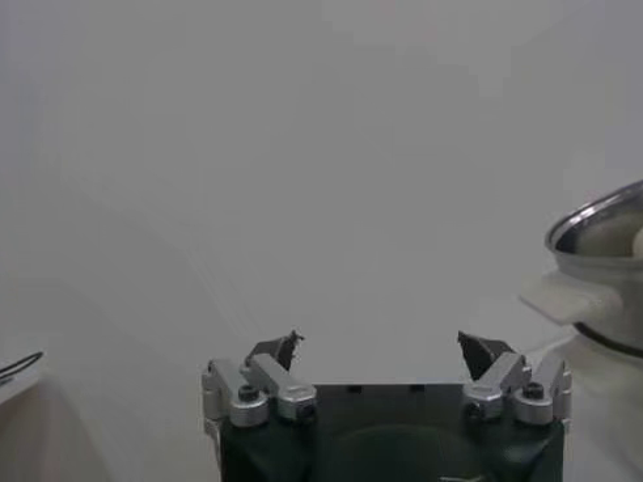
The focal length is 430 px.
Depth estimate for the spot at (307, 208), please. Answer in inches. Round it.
23 inches.

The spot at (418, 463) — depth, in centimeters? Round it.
13 centimeters.

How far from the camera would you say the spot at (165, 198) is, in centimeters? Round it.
60 centimeters.

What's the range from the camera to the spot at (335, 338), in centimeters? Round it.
62 centimeters.

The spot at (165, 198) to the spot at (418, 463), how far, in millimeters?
541 millimeters.

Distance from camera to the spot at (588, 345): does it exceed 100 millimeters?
Yes.

